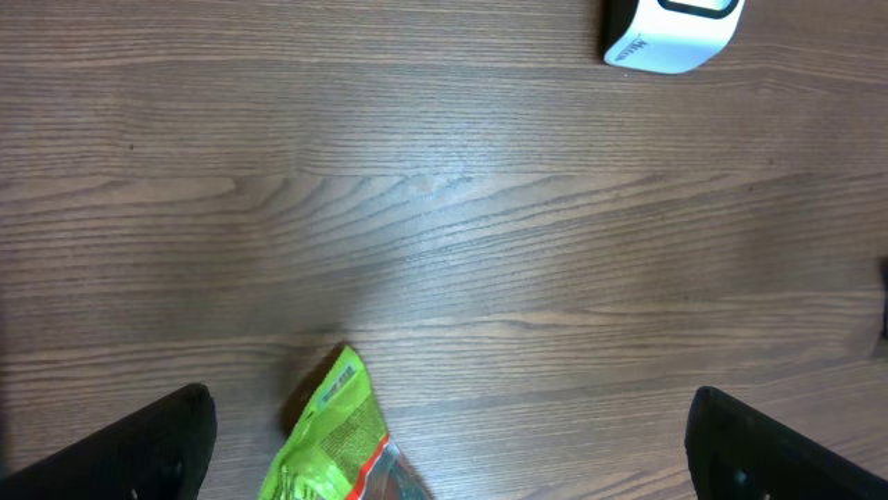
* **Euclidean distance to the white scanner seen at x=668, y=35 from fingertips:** 36.5 centimetres
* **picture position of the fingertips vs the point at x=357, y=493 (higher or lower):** higher
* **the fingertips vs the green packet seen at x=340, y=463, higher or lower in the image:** higher
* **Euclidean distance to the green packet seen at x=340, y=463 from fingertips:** 25.0 centimetres
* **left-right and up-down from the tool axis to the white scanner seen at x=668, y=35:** right 17.2 centimetres / up 7.0 centimetres
